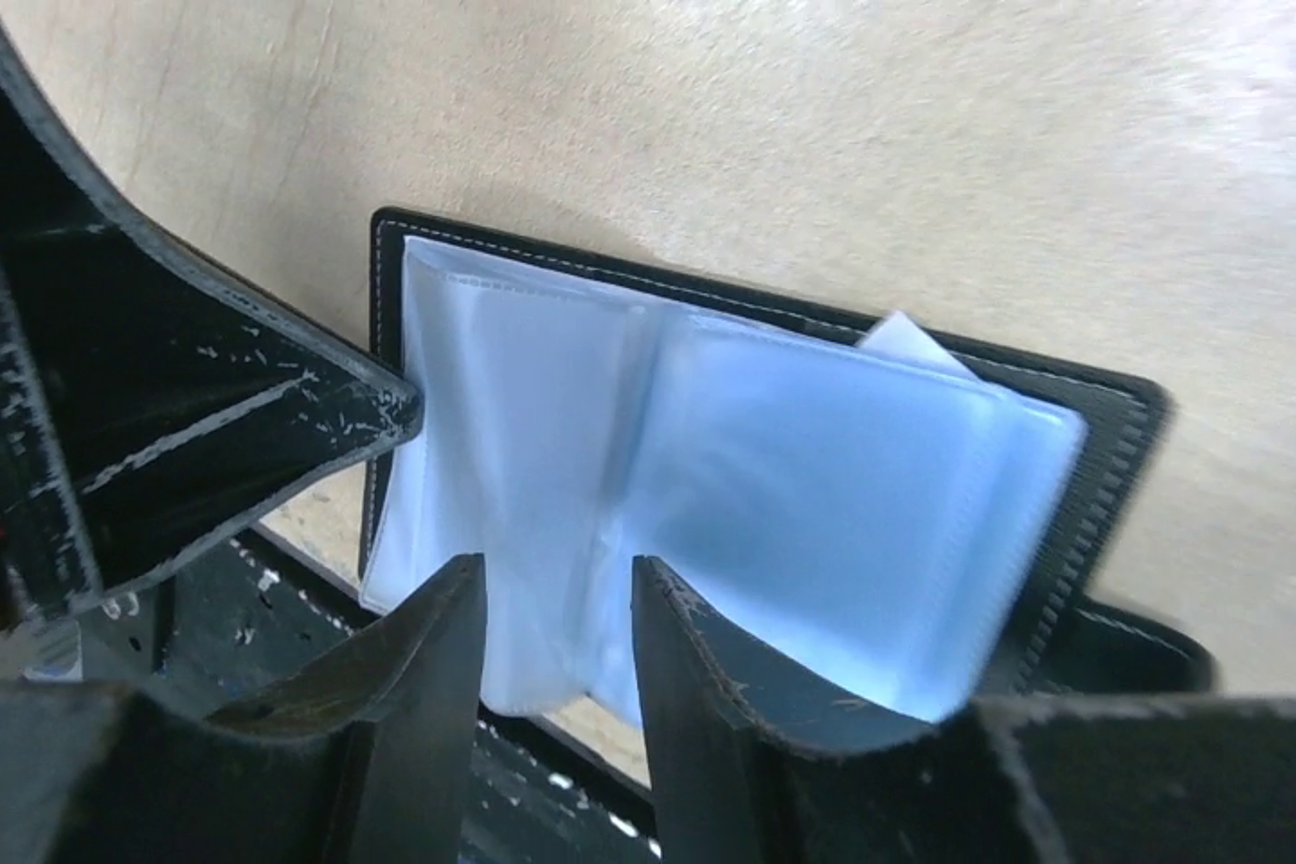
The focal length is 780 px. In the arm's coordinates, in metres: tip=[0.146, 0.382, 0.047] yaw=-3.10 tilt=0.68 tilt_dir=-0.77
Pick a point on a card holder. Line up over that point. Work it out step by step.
Card holder: at (1115, 400)
Where the gripper would land: (618, 526)
Gap right in the image ≈ 0.085 m
Gap up in the image ≈ 0.040 m
Image right, in the arm's axes = (cos(yaw), sin(yaw)) = (cos(-3.10), sin(-3.10)) = (-0.999, -0.042)
Image up, in the arm's axes = (-sin(yaw), cos(yaw)) = (0.042, -0.999)
Move = gap right × image right + gap up × image up = 0.085 × (-0.999, -0.042) + 0.040 × (0.042, -0.999) = (-0.083, -0.044) m
Target = tip + move = (0.146, 0.382) + (-0.083, -0.044) = (0.063, 0.338) m
Length of the move = √((-0.083)² + (-0.044)²) = 0.094 m
Lined up before moving (within 0.02 m)? 0.094 ≥ 0.02, so no
